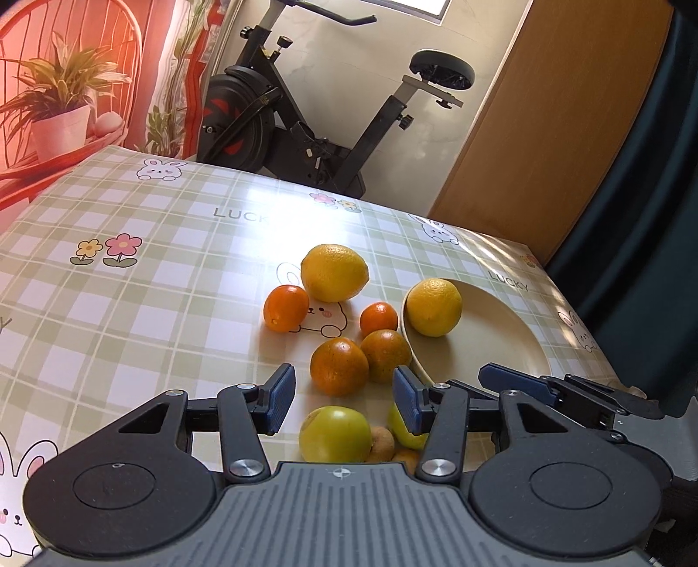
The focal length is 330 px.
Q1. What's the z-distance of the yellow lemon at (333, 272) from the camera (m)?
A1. Depth: 0.282 meters.

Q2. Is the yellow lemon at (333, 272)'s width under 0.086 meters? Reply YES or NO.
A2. YES.

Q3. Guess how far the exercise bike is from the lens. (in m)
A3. 1.072 meters, roughly.

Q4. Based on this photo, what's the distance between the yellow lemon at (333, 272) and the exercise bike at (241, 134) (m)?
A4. Around 1.045 meters, point to point.

